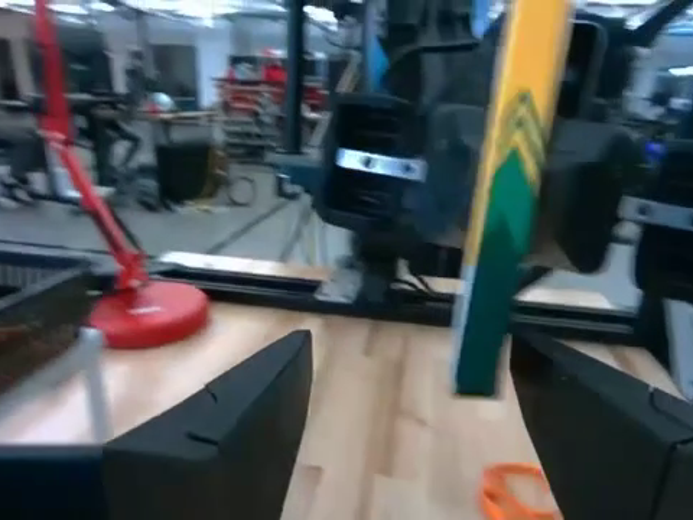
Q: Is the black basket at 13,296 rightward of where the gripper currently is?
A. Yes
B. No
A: B
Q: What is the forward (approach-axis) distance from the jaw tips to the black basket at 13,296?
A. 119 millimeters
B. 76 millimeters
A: A
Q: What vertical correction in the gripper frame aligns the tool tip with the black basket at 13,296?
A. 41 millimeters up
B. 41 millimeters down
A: B
